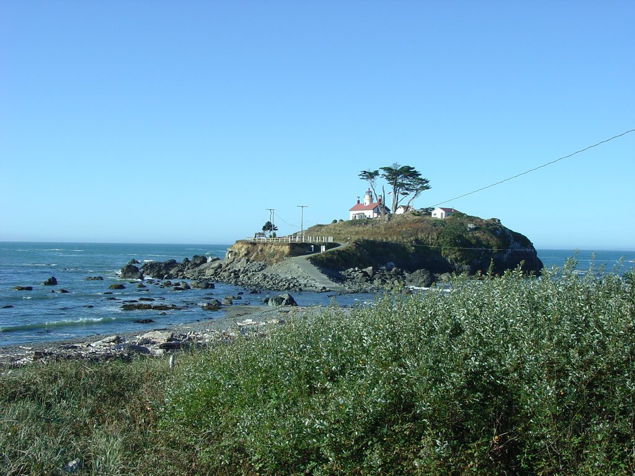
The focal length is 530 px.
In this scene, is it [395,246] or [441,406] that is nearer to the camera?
[441,406]

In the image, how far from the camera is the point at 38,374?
32.9ft

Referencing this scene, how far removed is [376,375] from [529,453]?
1.80 meters

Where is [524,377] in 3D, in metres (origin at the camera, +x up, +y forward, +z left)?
(-1.44, 5.45, -2.14)

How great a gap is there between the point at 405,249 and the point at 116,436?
58.3 metres

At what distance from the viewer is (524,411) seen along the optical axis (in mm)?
5395

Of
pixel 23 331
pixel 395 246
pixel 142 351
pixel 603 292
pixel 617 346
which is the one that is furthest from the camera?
pixel 395 246

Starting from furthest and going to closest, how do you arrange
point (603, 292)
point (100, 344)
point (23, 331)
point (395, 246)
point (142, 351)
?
point (395, 246) > point (23, 331) > point (100, 344) > point (142, 351) > point (603, 292)

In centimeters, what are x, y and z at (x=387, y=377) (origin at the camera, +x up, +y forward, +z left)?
(-152, 571, -76)

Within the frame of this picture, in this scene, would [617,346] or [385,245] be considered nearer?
[617,346]

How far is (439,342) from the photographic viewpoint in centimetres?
576

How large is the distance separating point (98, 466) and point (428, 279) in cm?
4700

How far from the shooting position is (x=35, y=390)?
373 inches

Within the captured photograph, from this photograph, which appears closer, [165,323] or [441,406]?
[441,406]

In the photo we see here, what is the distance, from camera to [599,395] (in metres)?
5.38

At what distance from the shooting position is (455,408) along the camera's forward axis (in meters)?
5.36

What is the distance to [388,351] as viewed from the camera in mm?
6023

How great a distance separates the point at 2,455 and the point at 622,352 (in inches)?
283

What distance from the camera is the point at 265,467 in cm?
618

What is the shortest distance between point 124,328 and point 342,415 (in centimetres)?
2577

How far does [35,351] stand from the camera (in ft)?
59.2

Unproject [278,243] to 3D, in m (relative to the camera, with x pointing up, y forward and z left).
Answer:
(-0.72, 64.00, 4.71)

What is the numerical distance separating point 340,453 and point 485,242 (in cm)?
6748
